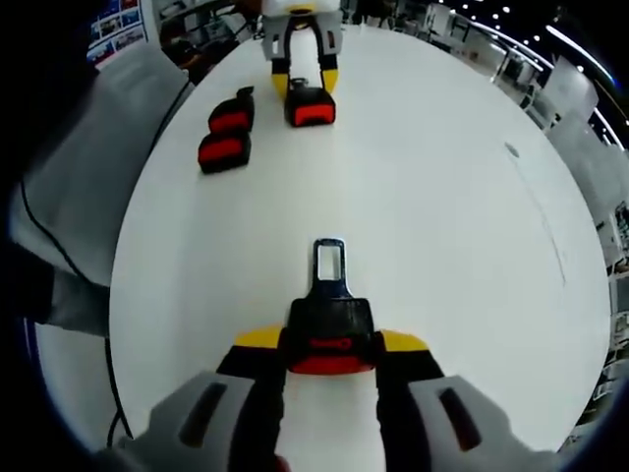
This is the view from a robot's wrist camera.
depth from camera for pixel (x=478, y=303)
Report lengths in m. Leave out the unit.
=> 0.135
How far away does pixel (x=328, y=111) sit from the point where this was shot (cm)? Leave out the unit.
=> 19.5
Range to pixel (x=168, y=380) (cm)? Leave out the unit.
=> 10.4
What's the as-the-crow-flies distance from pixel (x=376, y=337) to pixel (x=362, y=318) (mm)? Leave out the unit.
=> 17
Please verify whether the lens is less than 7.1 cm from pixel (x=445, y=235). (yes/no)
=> No
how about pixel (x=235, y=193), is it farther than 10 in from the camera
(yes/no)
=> No
